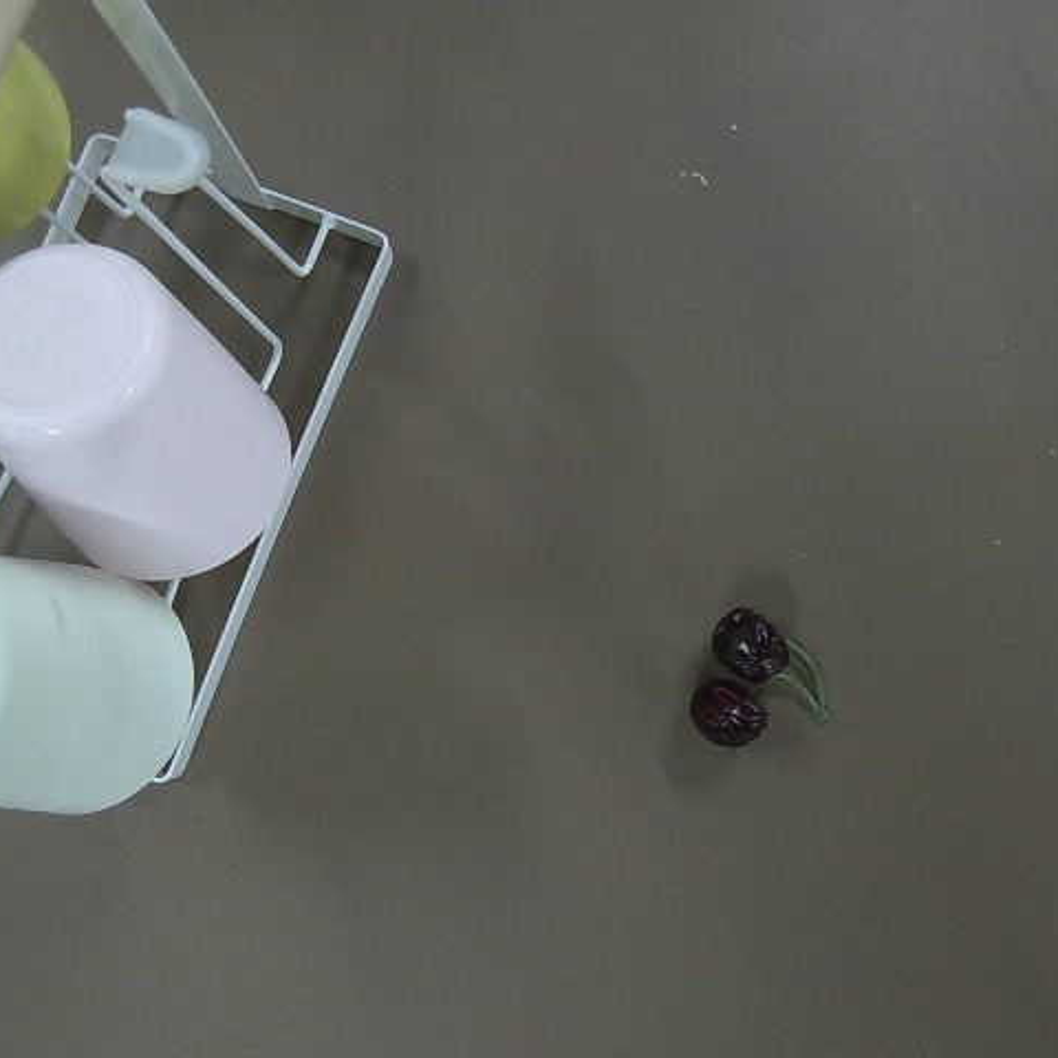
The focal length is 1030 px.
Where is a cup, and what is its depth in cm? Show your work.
Location: (93, 384)
Edge pixels: (27, 492), (207, 329)
Span in the image = sqrt((207 - 27)^2 + (492 - 329)^2) = 243 px
Physical span ≈ 6.2 cm
Depth = focal length * physical span / span in the image = 1030 * 6.2 / 243 = 26.3 cm
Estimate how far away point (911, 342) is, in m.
0.403
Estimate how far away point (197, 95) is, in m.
0.335
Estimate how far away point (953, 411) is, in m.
0.399
